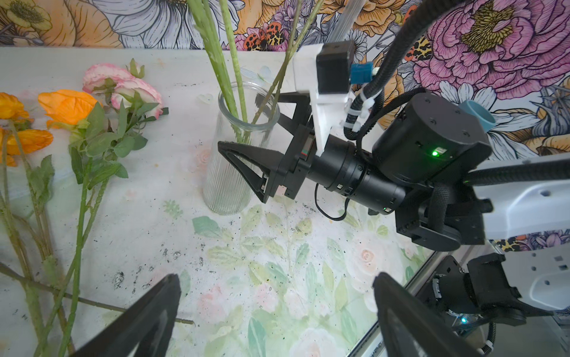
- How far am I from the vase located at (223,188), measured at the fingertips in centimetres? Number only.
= 22.7
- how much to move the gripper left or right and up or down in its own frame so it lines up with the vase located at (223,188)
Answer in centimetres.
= left by 7.9, down by 7.0
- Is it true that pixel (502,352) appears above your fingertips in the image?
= no
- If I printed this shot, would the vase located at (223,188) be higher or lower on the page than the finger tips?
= higher
